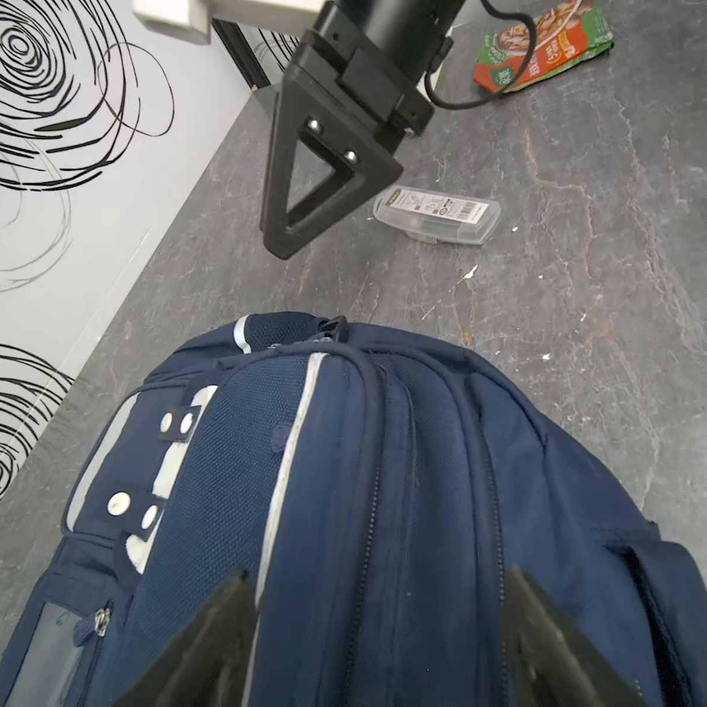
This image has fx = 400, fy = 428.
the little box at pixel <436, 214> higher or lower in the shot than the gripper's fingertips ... higher
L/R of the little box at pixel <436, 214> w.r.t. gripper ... right
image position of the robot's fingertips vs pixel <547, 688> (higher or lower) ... higher
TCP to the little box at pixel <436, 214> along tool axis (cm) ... 33.4
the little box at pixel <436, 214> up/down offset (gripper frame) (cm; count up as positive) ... 3.5
